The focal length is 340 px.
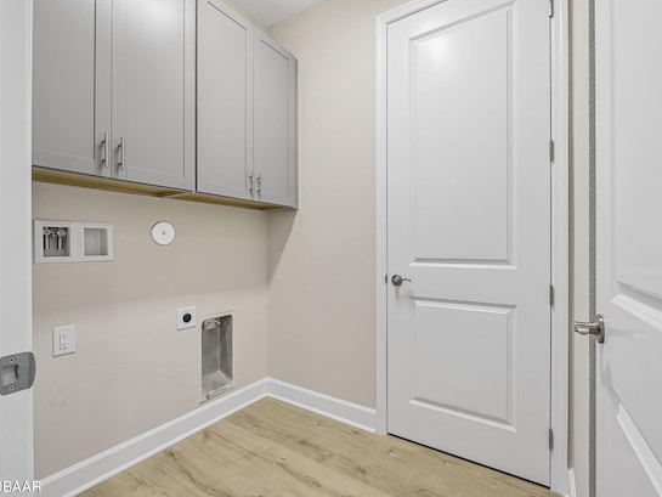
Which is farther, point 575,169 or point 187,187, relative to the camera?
point 187,187

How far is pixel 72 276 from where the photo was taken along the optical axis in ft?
4.91

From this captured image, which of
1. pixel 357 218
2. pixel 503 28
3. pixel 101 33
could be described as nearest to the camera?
pixel 101 33

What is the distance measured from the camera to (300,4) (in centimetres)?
223

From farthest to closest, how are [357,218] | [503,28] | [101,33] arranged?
[357,218] → [503,28] → [101,33]

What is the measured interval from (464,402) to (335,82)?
79.6 inches

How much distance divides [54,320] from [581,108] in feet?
7.29

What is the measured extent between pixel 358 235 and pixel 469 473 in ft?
4.43

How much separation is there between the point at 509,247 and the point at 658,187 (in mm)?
1243

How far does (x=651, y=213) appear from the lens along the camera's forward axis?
47 centimetres

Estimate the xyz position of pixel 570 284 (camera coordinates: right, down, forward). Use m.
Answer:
(1.05, 0.16, 1.47)

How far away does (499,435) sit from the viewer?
5.31ft

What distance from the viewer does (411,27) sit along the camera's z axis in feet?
6.13

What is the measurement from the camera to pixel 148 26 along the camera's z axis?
1482 mm

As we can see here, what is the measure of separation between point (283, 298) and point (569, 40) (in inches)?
82.8

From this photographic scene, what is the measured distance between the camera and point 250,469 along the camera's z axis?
1.63 meters

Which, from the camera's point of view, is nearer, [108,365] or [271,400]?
[108,365]

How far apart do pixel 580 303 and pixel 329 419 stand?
154 centimetres

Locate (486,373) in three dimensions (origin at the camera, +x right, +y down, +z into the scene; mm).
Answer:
(772, 622, 1657)

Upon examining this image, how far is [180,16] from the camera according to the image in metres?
1.59

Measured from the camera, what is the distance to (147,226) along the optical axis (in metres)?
1.79

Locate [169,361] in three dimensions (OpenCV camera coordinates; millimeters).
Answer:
(-911, 639, 1888)

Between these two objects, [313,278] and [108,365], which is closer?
[108,365]
